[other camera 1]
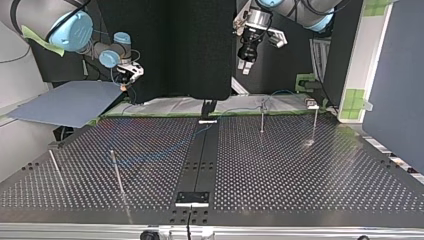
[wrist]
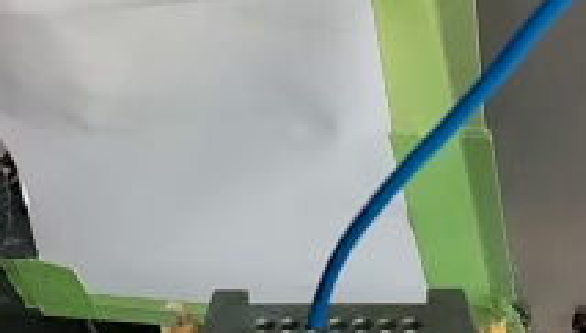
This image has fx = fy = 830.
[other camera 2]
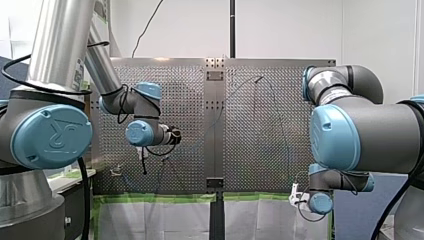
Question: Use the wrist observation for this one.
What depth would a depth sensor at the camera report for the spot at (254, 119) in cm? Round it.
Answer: 38 cm

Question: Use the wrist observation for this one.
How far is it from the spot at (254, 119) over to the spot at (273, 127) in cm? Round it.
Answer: 1 cm

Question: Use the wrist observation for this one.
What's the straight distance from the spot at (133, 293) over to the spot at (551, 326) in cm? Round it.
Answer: 26 cm

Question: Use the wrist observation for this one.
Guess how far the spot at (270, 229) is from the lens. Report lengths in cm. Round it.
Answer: 43 cm

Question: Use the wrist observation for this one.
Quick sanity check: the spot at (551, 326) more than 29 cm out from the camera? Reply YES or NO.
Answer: YES

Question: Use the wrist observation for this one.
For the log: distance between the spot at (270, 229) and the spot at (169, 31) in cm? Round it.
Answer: 11 cm

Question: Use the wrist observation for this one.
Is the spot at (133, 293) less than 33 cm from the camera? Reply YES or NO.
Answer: NO

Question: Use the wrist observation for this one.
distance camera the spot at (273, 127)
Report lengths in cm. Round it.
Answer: 38 cm

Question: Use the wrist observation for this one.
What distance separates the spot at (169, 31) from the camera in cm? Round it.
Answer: 37 cm

